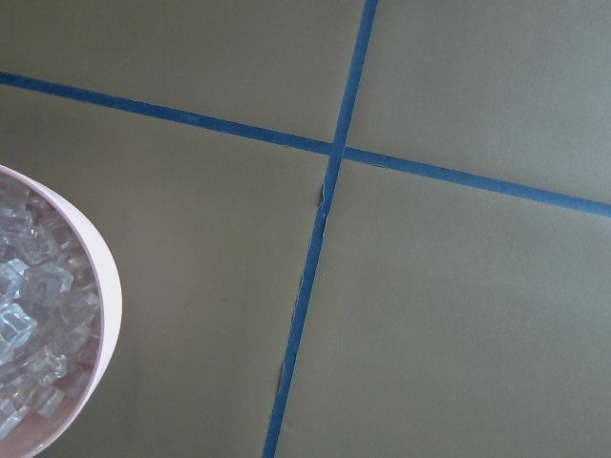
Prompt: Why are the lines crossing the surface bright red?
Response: They are blue, not red.

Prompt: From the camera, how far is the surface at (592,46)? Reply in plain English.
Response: Roughly 14.0 in from the viewpoint.

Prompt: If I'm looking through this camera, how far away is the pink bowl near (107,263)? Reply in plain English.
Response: Around 11.9 in.

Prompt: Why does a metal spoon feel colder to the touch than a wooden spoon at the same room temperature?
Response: Metal conducts heat away from the hand faster than wood does.

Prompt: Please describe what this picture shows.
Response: The picture shows a pale pink round container filled with clear, chunky pieces at the left edge of a greyish-brown surface crossed by blue lines.

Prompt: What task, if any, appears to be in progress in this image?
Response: No task is clearly evident.

